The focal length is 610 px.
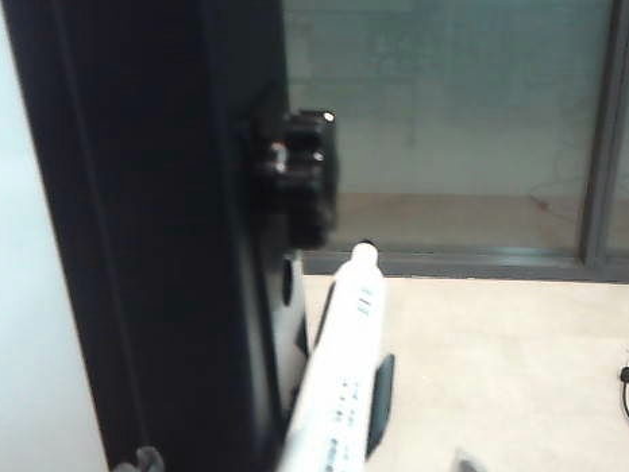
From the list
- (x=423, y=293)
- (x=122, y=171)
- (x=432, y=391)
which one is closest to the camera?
(x=122, y=171)

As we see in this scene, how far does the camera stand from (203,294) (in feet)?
0.309

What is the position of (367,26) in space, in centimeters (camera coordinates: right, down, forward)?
(13.2, -52.0, 151.5)

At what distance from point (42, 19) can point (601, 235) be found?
183.5 cm

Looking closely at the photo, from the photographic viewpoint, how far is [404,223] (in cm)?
173.6

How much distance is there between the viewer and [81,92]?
85mm

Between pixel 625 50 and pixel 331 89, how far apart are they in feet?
2.467

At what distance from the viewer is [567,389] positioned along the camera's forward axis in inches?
53.91

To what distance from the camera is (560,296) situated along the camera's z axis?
5.704ft

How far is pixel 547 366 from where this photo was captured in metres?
1.443

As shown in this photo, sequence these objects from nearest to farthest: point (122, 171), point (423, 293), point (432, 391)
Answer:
point (122, 171)
point (432, 391)
point (423, 293)

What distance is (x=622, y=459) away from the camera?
118.1cm

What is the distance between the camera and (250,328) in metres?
0.098

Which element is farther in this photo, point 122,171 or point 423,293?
point 423,293

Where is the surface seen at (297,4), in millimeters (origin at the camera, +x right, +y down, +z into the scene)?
(-40, -562, 1500)

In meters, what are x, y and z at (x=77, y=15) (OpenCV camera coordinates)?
(-0.030, -0.028, 0.081)

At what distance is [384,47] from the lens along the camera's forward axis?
1534 mm

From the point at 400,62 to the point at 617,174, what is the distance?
2.230 ft

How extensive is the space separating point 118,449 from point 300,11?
4.956 feet

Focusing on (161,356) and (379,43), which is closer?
(161,356)

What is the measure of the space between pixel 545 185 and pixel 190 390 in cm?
171.3

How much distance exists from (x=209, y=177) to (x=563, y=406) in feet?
4.600

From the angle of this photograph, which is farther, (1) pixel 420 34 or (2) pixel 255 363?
(1) pixel 420 34
